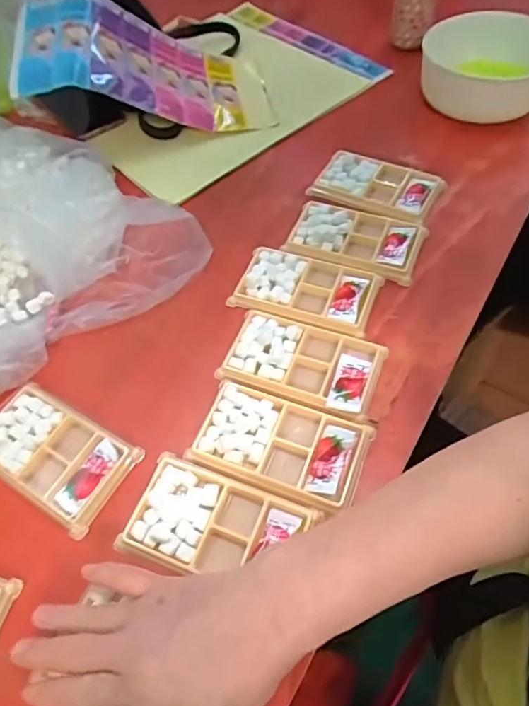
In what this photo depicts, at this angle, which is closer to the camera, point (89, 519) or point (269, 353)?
point (89, 519)

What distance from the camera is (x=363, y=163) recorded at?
56.4 centimetres

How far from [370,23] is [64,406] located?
86.9cm

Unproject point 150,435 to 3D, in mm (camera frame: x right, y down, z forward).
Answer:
(-99, 71, 419)

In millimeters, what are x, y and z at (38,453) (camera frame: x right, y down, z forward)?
(-189, 84, 406)

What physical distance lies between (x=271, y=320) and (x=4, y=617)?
12.22 inches

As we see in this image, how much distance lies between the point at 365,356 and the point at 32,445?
29.9 cm

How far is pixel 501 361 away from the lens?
3.628 ft

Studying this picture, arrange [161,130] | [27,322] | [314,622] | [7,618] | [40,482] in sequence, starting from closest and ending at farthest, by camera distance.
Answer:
[314,622] → [7,618] → [40,482] → [27,322] → [161,130]

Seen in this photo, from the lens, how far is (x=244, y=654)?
25.5 cm

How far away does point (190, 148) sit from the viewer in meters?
0.637

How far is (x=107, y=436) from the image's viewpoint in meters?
0.405

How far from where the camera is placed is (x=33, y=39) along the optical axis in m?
0.566

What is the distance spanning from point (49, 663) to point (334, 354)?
0.302 meters

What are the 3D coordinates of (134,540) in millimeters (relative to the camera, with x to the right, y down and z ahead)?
(-97, 139, 360)

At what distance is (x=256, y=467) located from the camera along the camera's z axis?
388mm

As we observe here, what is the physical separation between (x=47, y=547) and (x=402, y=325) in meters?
0.355

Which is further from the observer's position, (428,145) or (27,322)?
(428,145)

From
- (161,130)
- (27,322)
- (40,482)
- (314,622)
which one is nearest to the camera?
(314,622)

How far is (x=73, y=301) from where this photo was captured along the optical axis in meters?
0.494

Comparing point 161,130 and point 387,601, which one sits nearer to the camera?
point 387,601

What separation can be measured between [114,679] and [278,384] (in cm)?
23.5

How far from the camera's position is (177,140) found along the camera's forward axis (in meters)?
0.628
